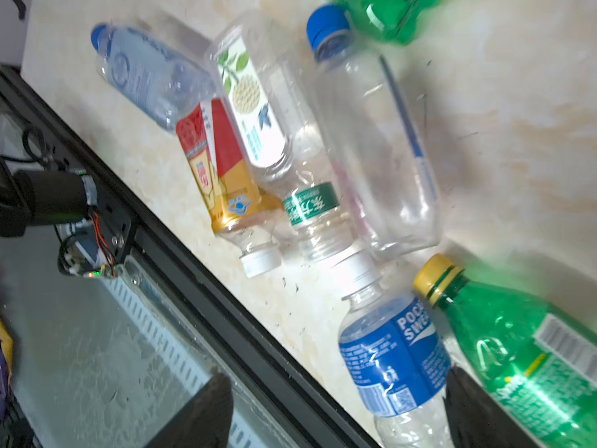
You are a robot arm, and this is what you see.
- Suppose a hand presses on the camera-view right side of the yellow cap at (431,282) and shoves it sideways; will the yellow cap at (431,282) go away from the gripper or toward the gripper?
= toward the gripper
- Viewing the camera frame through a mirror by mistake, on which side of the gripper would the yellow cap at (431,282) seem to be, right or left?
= left
